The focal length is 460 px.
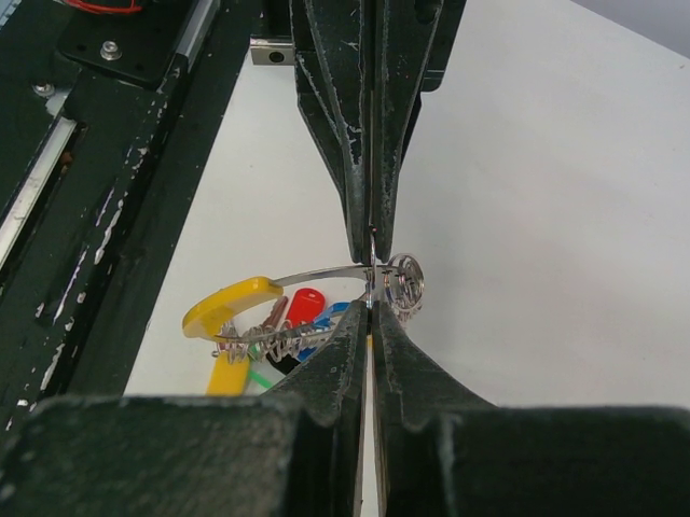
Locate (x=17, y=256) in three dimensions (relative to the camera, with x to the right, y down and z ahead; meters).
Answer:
(-0.200, -0.001, 0.295)

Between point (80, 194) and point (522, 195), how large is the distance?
362mm

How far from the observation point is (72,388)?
0.940 feet

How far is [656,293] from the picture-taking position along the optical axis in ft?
1.428

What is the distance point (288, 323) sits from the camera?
1.050ft

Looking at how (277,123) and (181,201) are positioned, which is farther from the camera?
(277,123)

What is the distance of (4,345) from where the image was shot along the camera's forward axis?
0.276 metres

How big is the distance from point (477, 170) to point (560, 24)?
0.888ft

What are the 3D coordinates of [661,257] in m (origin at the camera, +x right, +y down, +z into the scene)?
(0.326, -0.001, 0.454)

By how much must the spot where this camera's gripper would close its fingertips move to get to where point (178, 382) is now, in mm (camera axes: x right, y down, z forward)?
(-111, 61, 146)

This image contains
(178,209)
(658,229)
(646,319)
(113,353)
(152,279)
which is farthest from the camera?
(658,229)

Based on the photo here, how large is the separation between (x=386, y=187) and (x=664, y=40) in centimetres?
74.5

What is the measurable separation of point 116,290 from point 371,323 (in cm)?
24.1

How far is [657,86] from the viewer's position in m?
0.555

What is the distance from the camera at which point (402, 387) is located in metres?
0.081

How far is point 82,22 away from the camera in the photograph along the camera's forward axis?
0.355m

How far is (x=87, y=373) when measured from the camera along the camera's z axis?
0.290 m

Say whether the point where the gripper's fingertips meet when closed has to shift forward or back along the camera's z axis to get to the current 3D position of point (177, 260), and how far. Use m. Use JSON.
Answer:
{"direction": "forward", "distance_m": 0.172}

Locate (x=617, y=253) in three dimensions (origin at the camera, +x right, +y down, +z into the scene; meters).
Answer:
(0.269, -0.005, 0.439)

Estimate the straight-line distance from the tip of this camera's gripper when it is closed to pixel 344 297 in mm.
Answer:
195

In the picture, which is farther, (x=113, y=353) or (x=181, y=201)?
(x=181, y=201)

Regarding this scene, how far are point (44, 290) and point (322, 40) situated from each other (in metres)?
0.248

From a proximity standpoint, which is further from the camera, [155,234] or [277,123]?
[277,123]

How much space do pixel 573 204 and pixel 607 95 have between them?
0.578ft

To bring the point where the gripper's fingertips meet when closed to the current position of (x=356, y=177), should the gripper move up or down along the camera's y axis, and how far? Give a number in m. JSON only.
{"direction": "up", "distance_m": 0.043}

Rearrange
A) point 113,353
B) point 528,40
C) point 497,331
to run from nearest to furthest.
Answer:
point 113,353
point 497,331
point 528,40

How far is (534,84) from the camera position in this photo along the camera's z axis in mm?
490
